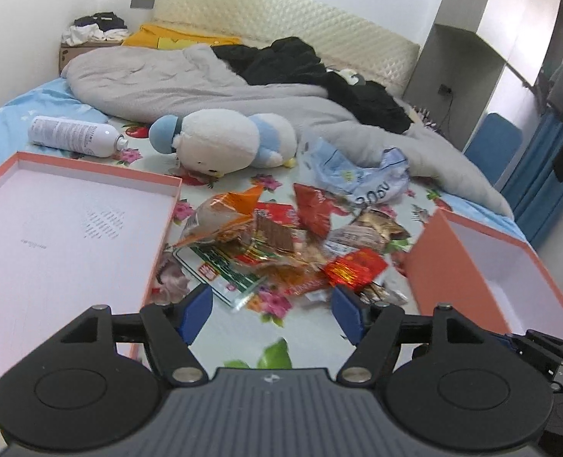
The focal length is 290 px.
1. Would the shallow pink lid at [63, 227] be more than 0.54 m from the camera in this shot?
no
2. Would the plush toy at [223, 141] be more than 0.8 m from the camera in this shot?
no
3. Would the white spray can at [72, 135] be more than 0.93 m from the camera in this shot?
no
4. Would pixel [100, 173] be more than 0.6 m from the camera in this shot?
no
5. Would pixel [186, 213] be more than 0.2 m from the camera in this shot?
yes
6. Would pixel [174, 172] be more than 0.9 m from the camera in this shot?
no
